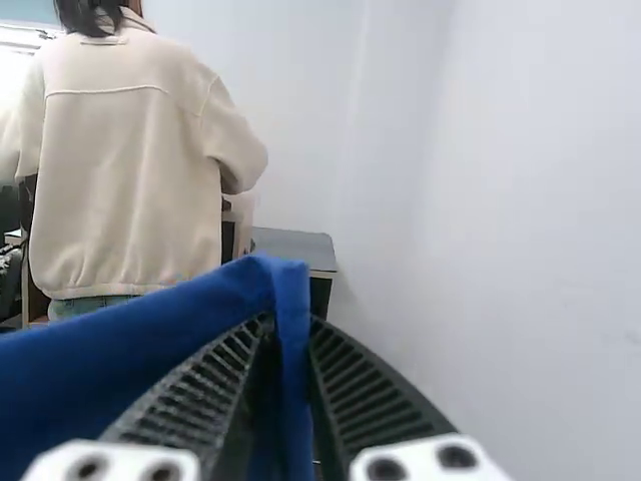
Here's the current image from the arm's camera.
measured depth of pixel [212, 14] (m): 1.49
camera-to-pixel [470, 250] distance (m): 1.07
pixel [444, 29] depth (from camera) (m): 1.29
